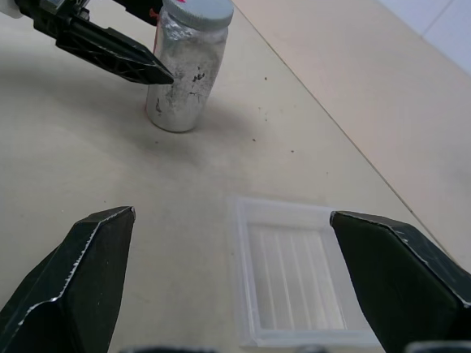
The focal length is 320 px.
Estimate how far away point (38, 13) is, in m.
0.203
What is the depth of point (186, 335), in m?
0.189
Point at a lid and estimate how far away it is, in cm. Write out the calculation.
Pixel: (200, 10)
Opposite edges: (168, 11), (233, 11)
Apparent size = 233 - 168 = 65 px
Actual size ≈ 4.6 cm
Depth = focal length * actual size / apparent size = 320 * 4.6 / 65 = 22.6 cm
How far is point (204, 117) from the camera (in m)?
0.310
